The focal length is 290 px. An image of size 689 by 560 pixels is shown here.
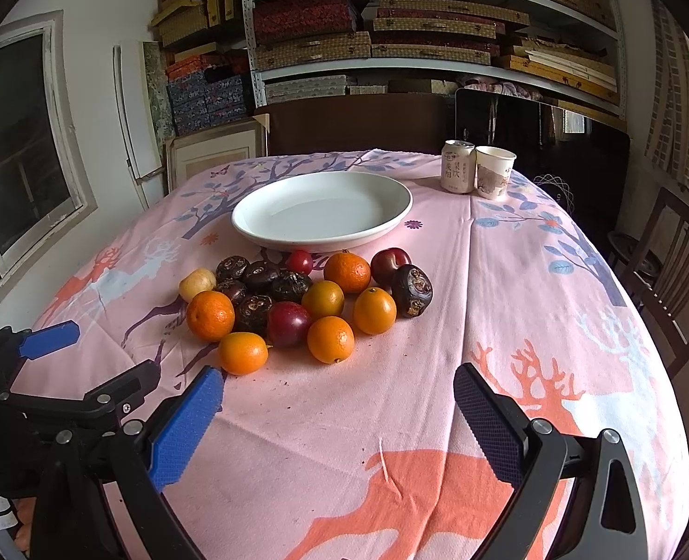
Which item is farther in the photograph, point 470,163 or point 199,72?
point 199,72

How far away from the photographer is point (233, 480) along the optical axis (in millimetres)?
141

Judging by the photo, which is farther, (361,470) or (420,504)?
(361,470)

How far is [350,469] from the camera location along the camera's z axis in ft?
0.49

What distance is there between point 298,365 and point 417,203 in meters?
0.33

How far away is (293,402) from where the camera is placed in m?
0.19

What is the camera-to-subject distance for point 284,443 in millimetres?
164

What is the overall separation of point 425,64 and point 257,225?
3.699 feet

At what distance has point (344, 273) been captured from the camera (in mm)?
259

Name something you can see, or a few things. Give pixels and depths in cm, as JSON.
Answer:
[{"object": "counter", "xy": [547, 295], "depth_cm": 24.8}, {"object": "paper cup", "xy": [494, 172], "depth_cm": 40.6}, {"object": "drink can", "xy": [458, 166], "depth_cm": 43.9}]

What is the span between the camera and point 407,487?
135mm

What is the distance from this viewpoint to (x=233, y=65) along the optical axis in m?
1.20

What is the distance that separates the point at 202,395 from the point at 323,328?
0.13 metres

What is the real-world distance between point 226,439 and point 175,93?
182.3cm

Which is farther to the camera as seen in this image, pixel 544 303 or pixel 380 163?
pixel 380 163

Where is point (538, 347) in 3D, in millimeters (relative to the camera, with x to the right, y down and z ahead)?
(170, 58, 204)

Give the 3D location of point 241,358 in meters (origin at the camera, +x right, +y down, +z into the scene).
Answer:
(-0.078, 0.059, 0.201)

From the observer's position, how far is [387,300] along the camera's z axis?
228 millimetres
